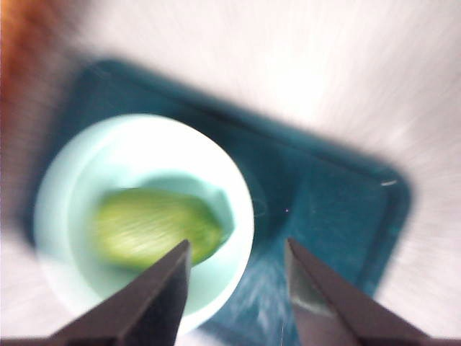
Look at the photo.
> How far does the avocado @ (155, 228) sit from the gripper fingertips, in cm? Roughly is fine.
8 cm
